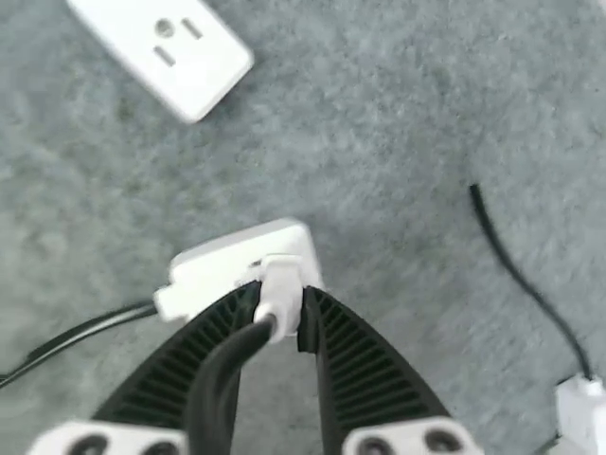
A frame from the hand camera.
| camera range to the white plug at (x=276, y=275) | 133 millimeters |
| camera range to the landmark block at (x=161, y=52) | 131 millimeters |
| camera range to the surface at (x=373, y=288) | 195 millimeters |
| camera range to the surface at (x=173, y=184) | 158 millimeters |
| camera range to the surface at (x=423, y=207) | 198 millimeters |
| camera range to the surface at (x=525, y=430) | 242 millimeters |
